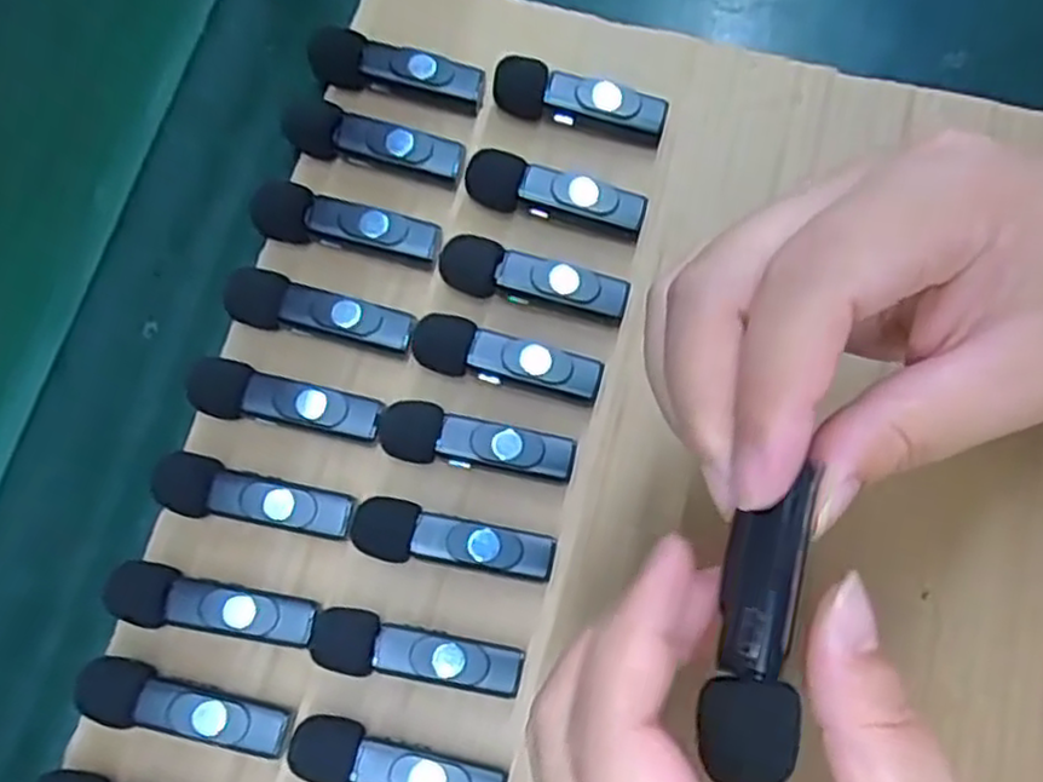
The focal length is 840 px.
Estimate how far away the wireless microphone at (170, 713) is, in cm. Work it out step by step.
Edge pixels: (76, 685), (290, 728)
True size parallel to the image plane ≈ 6.7 cm
Size in the image = √((290 − 76)² + (728 − 685)²) = 218 px
Depth = focal length × true size / size in the image = 840 × 6.7 / 218 = 25.8 cm
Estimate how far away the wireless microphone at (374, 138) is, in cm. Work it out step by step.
Edge pixels: (284, 119), (461, 173)
True size parallel to the image plane ≈ 6.7 cm
Size in the image = √((461 − 284)² + (173 − 119)²) = 185 px
Depth = focal length × true size / size in the image = 840 × 6.7 / 185 = 30.4 cm
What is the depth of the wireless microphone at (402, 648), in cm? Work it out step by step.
Edge pixels: (310, 633), (522, 671)
True size parallel to the image plane ≈ 6.8 cm
Size in the image = √((522 − 310)² + (671 − 633)²) = 215 px
Depth = focal length × true size / size in the image = 840 × 6.8 / 215 = 26.6 cm
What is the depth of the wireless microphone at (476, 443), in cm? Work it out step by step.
Edge pixels: (377, 425), (575, 458)
True size parallel to the image plane ≈ 6.6 cm
Size in the image = √((575 − 377)² + (458 − 425)²) = 201 px
Depth = focal length × true size / size in the image = 840 × 6.6 / 201 = 27.6 cm
